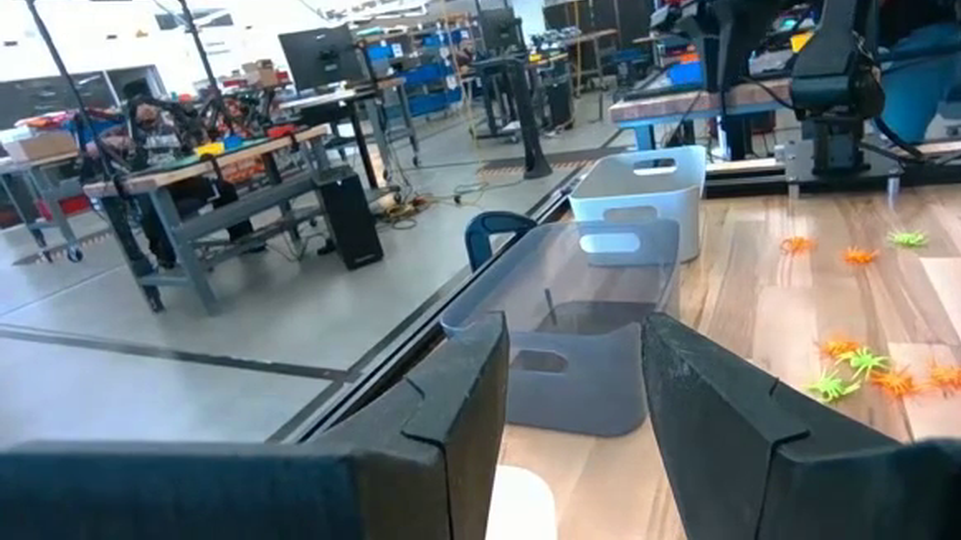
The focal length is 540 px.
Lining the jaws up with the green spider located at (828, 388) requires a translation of 0.182 m to the right and 0.149 m down.
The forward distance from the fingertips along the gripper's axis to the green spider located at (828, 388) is 0.198 m.
